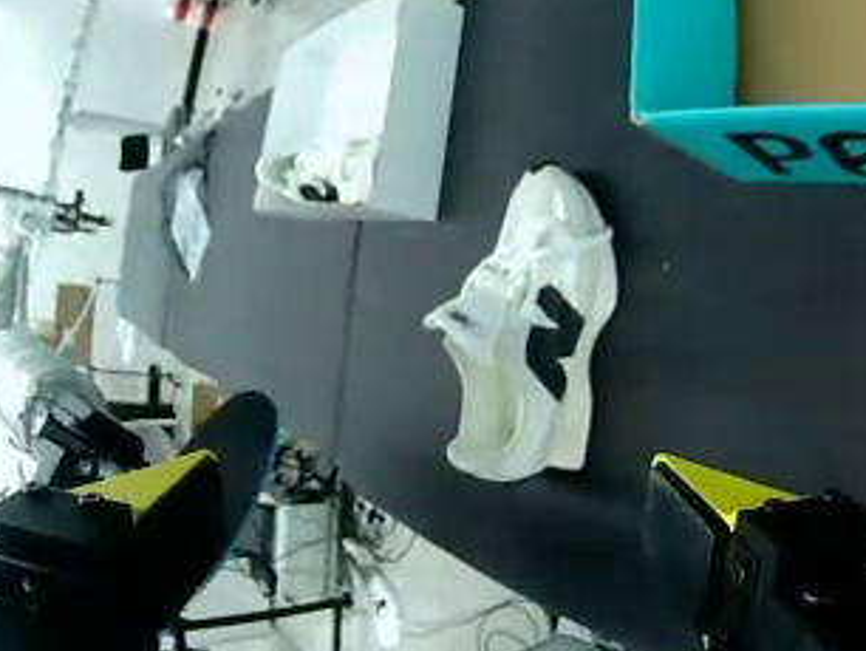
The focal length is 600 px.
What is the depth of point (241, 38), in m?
4.239
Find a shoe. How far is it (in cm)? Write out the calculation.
Location: (524, 321)
Edge pixels: (486, 480), (549, 169)
Span in the image = √((549 − 486)² + (480 − 169)²) = 317 px
Actual span ≈ 28.2 cm
Distance from the camera = focal length × actual span / span in the image = 600 × 28.2 / 317 = 53.4 cm
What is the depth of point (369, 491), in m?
0.790
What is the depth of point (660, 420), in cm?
46.7
